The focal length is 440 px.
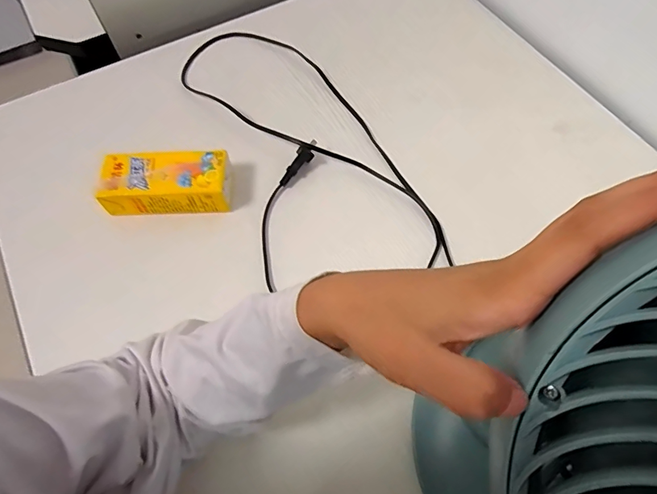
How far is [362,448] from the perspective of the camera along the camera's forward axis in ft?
1.250

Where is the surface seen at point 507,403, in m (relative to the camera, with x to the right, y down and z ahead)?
(0.063, 0.055, 0.155)

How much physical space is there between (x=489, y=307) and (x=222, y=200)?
349mm

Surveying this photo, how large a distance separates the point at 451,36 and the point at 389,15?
9.2 centimetres

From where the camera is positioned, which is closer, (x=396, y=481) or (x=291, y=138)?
(x=396, y=481)

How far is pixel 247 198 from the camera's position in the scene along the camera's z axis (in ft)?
1.623

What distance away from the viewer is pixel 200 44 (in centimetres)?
61.0

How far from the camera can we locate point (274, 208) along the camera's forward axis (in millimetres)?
490

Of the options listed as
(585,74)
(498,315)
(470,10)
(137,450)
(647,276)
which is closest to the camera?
(647,276)

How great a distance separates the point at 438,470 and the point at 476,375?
0.256 meters

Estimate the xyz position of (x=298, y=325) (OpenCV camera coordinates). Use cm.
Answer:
(-1.6, 4.1, 23.1)

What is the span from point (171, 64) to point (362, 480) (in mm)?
544

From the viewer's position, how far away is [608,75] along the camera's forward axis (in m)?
0.697

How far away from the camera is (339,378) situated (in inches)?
11.47

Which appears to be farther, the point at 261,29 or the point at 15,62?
the point at 15,62

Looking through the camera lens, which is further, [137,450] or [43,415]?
[137,450]

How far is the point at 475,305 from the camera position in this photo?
0.582ft

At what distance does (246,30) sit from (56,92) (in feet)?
0.873

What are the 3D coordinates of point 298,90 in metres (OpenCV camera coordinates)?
(-0.039, -0.201, 0.567)

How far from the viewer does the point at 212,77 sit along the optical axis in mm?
585

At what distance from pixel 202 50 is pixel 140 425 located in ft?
1.638

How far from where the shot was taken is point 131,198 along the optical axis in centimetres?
45.3

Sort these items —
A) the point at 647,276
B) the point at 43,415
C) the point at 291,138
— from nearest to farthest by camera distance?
the point at 647,276, the point at 43,415, the point at 291,138
